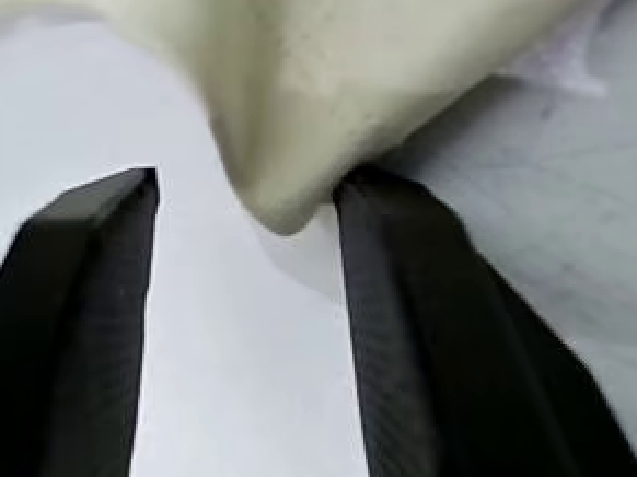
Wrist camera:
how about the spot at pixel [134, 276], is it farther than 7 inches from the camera Nope.
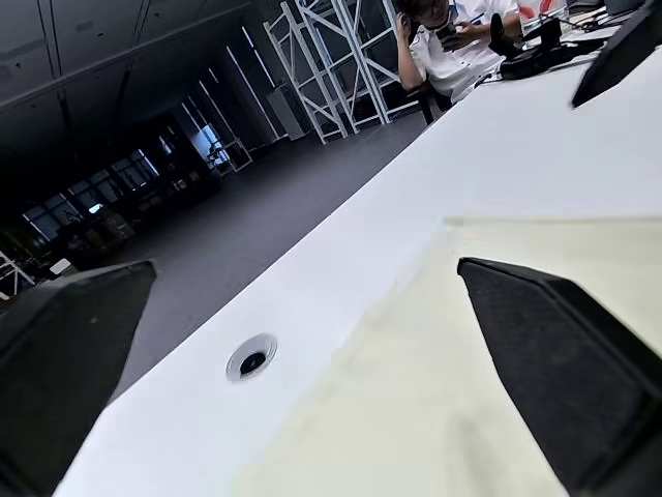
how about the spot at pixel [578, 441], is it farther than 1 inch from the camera Yep.
